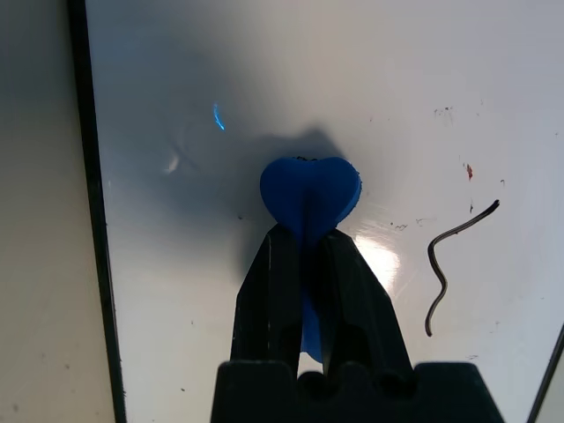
What depth does the camera see the point at (260, 165) at, in mm? Roughly 123 mm
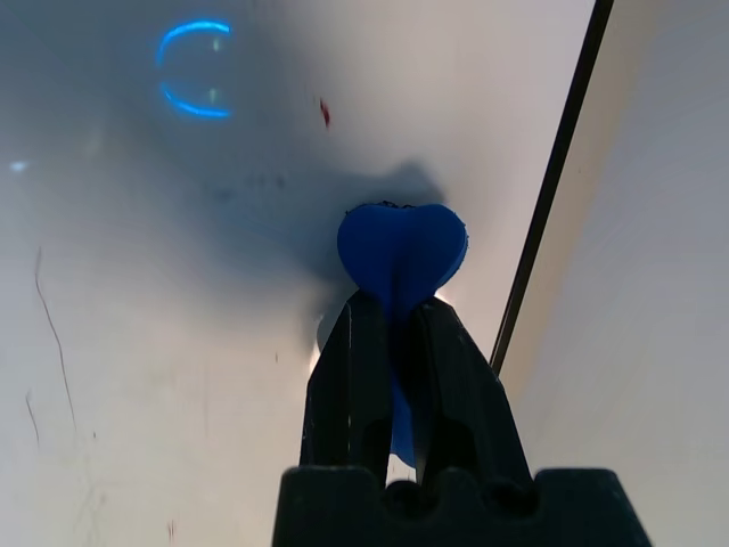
What depth does the camera see the point at (340, 255) at, in mm? Roughly 119 mm
